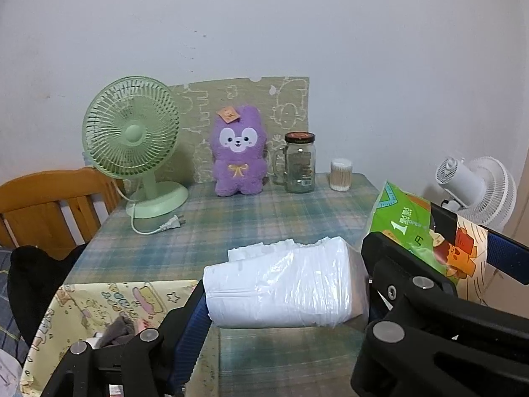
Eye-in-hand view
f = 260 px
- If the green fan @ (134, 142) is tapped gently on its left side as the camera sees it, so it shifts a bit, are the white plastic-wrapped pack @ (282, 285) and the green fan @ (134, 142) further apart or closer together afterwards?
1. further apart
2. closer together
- 2
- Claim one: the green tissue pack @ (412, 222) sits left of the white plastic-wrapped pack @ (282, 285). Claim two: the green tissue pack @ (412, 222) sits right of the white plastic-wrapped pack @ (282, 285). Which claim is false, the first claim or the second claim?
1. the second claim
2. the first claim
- 2
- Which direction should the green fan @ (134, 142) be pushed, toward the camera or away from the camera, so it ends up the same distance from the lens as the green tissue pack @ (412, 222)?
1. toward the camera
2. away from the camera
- 1
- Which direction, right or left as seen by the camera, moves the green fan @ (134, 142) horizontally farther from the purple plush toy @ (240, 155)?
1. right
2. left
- 2
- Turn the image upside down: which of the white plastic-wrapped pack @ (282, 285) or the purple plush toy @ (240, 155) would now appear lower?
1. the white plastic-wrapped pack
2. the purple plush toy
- 2
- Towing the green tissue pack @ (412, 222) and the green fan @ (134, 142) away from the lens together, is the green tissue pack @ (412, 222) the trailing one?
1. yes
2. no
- 1
